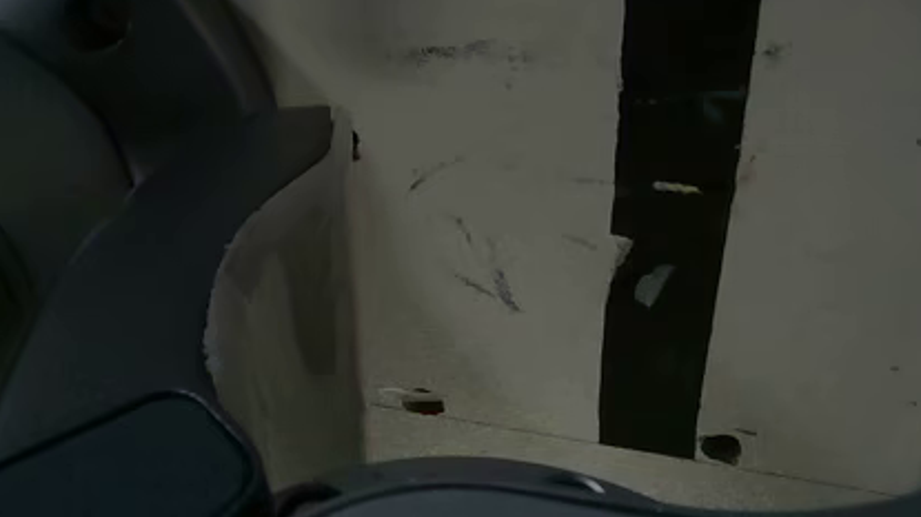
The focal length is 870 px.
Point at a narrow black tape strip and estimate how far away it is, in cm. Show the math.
Position in the image: (702, 65)
Endpoints: (623, 44), (750, 62)
Apparent span = √((750 − 623)² + (62 − 44)²) = 128 px
True span ≈ 2.0 cm
Distance = focal length × true span ÷ apparent span = 870 × 2.0 ÷ 128 = 13.6 cm
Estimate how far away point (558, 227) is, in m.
0.17
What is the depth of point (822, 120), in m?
0.14
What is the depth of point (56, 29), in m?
0.16
